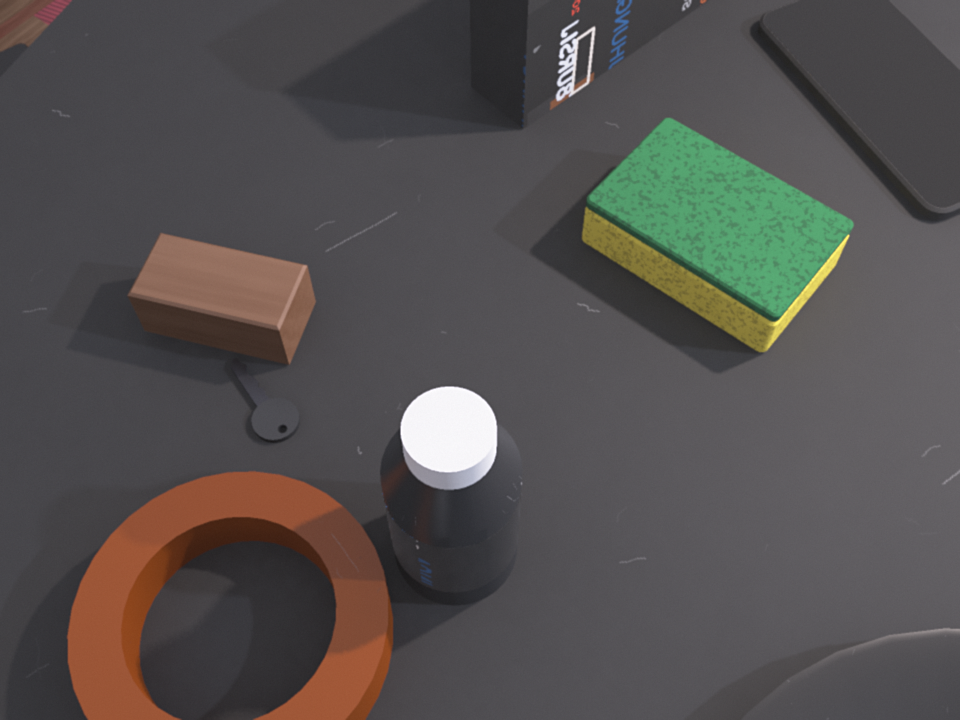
**Question:** From the camera's point of view, is the bottle located at 452,497 or the block located at 223,298 farther away? Use a full sentence.
**Answer:** As for the block located at 223,298 and the bottle located at 452,497, the farther away is the block.

**Question:** Looking at this photo, what's the depth of the sponge located at 715,232? A rough figure will do. Use a full sentence.
**Answer:** Seen from the camera, the sponge located at 715,232 lies at a depth of 472mm.

**Question:** how far is the sponge located at 715,232 from the surface at 705,594 in real life
A rough figure will do. Use a full sentence.
**Answer:** The real-world distance between the surface at 705,594 and the sponge located at 715,232 is approximately 153mm.

**Question:** i need the depth for the surface at 119,232
A rough figure will do. Use a full sentence.
**Answer:** Seen from the camera, the surface at 119,232 lies at a depth of 512mm.

**Question:** Out of the surface at 393,415 and the surface at 698,22, which is closer in? Use a full sentence.
**Answer:** Of the surface at 393,415 and the surface at 698,22, the camera is closer to the surface at 393,415.

**Question:** How far away from the viewer does the surface at 879,137 sit? A rough figure will do. Use a full sentence.
**Answer:** The picture puts the surface at 879,137 at a depth of 529mm.

**Question:** please estimate depth for the surface at 705,594
A rough figure will do. Tell me briefly.
**Answer:** The camera depth at the surface at 705,594 is 422mm.

**Question:** Does the surface at 818,71 appear closer to the camera than the surface at 349,574 in this picture? Return a boolean.
**Answer:** false

